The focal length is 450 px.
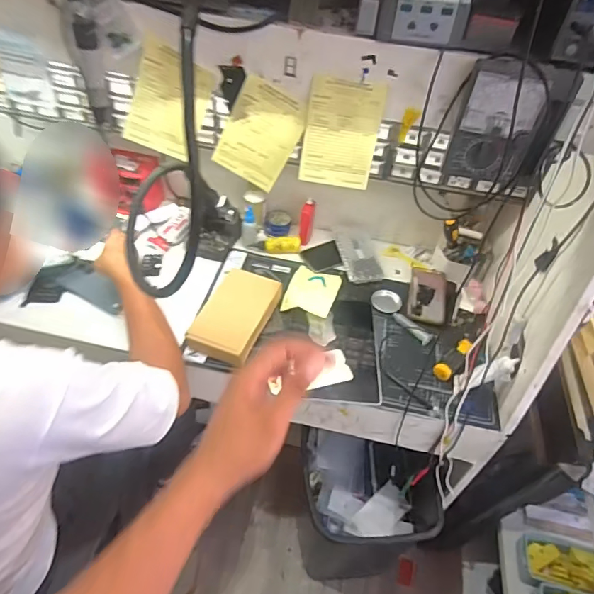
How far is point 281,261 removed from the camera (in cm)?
105.1

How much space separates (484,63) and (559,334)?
40.1 cm

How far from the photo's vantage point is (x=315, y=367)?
39.3 cm

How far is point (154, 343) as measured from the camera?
790 millimetres

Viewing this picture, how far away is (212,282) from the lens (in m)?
0.989

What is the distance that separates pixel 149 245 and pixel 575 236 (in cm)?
83.1

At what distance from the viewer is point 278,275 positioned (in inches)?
39.98

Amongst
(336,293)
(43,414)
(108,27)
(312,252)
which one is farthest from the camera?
(312,252)

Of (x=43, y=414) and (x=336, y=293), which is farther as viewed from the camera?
(x=336, y=293)

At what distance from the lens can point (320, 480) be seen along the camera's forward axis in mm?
1148

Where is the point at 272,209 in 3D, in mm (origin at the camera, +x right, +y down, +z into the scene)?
(-61, -217, 1121)

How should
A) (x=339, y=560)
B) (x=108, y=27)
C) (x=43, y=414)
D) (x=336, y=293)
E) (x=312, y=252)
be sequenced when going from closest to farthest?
(x=43, y=414)
(x=108, y=27)
(x=336, y=293)
(x=312, y=252)
(x=339, y=560)

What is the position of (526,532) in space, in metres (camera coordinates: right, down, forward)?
(0.550, 0.565, 1.082)

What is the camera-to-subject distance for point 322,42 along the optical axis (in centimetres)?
59.2

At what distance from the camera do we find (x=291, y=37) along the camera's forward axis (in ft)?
1.953

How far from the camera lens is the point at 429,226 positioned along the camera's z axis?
1082 mm

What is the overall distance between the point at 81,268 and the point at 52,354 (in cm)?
45.3

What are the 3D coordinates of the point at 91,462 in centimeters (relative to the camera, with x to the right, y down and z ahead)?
(-35.6, 28.6, 78.0)

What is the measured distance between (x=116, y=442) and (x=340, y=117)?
1.872 feet

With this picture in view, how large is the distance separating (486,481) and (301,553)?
0.577m

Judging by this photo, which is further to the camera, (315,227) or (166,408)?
(315,227)

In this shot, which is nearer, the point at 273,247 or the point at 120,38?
the point at 120,38

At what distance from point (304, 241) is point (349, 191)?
174 millimetres
